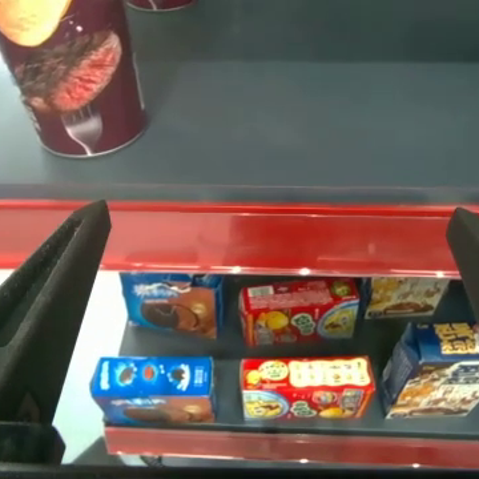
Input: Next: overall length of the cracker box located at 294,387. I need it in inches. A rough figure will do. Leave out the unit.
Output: 6
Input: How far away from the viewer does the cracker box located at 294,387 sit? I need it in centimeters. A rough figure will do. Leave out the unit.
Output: 48
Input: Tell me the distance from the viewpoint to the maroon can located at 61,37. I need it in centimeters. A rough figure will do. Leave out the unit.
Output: 19
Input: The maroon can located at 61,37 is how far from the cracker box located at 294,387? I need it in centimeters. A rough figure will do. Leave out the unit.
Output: 41
